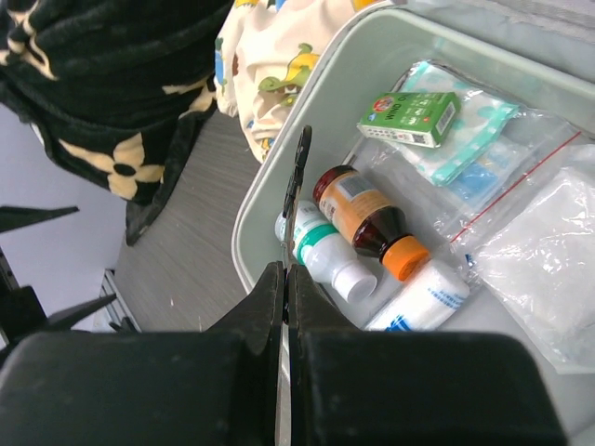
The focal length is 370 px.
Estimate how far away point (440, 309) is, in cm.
22.4
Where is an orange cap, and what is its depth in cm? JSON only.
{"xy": [407, 253], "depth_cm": 23.9}
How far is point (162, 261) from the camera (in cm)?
64.1
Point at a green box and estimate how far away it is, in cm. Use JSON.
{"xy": [407, 118], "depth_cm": 23.9}
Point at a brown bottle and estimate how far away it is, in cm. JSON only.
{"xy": [366, 218], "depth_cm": 25.5}
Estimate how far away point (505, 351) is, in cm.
3.4
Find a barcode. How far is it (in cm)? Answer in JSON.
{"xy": [354, 185], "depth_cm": 27.5}
